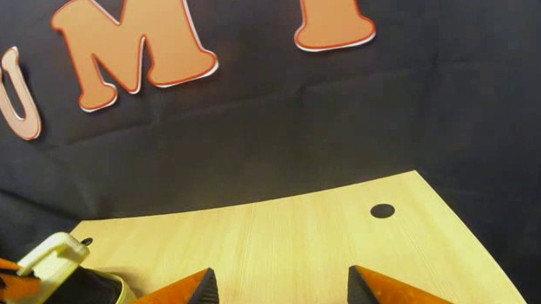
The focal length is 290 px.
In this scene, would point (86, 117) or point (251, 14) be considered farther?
point (86, 117)

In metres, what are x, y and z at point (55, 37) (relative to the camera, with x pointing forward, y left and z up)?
(0.450, 0.504, 0.302)

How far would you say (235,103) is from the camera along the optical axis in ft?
1.848

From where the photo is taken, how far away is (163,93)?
1.797 feet

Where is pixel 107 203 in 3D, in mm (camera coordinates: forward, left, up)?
(737, 500, -177)

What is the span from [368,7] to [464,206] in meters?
0.664

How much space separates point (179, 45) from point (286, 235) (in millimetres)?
489

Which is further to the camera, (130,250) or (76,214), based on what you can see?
(76,214)

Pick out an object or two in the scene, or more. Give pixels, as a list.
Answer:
- raised suitcase lid (51,264)

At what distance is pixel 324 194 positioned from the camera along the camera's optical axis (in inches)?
26.77

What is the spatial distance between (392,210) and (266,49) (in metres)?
0.457

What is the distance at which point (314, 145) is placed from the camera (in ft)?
2.039

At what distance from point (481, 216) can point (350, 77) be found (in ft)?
2.112

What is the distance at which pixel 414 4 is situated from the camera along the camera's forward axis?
0.434 metres

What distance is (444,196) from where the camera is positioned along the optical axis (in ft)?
2.209

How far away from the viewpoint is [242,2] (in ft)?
1.467

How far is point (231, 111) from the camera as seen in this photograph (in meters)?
0.573

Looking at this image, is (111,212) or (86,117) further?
(111,212)
